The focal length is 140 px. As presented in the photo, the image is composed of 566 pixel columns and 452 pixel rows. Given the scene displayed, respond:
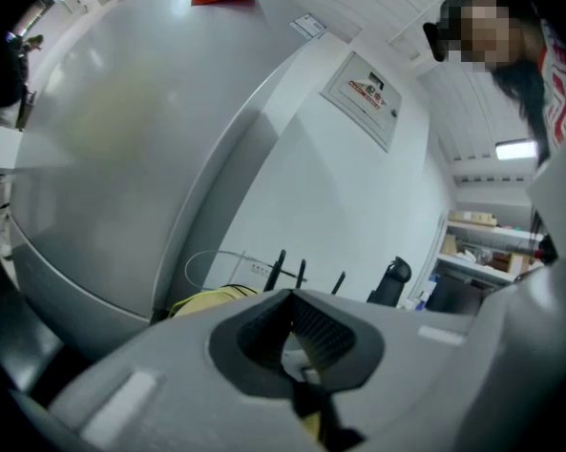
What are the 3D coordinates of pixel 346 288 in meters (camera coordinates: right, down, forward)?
(0.317, 0.314, 0.655)

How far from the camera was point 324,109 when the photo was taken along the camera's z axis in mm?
493

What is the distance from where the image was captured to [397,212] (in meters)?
0.660

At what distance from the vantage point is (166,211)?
0.591ft

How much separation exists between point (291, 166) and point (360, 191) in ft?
1.082

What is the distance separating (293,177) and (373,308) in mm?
503

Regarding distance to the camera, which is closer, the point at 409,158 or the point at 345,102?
the point at 345,102

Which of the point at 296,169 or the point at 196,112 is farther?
the point at 296,169

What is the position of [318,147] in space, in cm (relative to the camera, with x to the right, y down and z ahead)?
(14.1, -31.2, 51.6)

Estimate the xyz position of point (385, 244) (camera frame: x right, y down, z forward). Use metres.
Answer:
(0.541, 0.104, 0.671)

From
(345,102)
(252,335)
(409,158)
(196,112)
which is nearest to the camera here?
(252,335)

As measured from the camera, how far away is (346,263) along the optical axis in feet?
2.066

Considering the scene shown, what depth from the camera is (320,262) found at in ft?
1.961

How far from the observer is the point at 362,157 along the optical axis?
563 mm

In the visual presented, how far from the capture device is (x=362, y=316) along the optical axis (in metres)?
0.063

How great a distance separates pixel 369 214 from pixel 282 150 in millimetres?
487

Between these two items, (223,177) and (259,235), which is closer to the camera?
(259,235)

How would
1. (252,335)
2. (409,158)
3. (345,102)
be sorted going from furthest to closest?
(409,158) → (345,102) → (252,335)

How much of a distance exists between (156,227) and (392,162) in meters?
0.944

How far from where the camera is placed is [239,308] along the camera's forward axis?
7.8 centimetres

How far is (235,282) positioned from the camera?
20.66 inches

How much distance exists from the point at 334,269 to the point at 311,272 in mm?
113

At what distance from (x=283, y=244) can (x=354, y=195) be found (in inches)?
14.59
